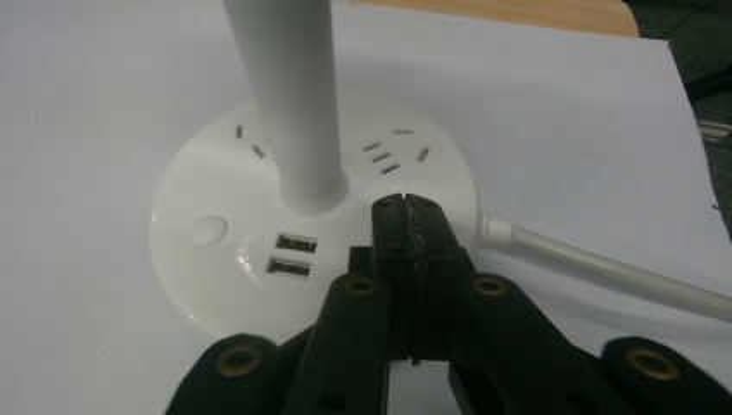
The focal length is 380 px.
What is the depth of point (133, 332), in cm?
13.6
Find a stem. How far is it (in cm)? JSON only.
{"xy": [285, 85], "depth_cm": 8.8}
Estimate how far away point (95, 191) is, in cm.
17.1
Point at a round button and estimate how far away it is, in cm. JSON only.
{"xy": [209, 230], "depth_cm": 12.5}
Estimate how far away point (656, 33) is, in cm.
136.4
